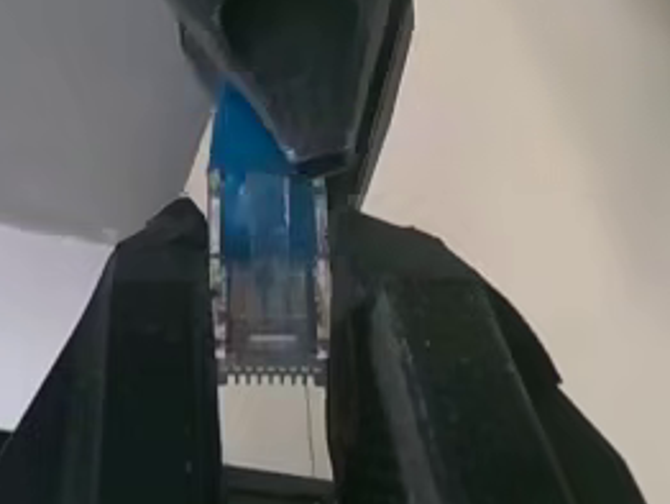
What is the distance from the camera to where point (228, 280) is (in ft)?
0.300

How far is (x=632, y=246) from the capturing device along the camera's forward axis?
0.745ft

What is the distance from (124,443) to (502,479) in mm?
24

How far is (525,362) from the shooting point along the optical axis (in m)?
0.075

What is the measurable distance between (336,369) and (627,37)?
17.6 centimetres

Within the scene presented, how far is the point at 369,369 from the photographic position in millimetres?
78

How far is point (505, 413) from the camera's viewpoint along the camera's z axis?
7.0cm

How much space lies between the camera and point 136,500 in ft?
0.203

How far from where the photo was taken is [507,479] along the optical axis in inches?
2.60

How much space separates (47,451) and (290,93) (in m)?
0.039

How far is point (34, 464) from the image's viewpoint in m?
0.066

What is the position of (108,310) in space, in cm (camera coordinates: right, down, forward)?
(-1.7, 0.5, 7.7)

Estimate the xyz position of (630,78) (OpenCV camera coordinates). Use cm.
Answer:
(6.6, -4.0, 23.6)

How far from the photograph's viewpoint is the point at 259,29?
87mm

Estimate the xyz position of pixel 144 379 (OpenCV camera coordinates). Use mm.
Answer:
(-13, 9, 69)
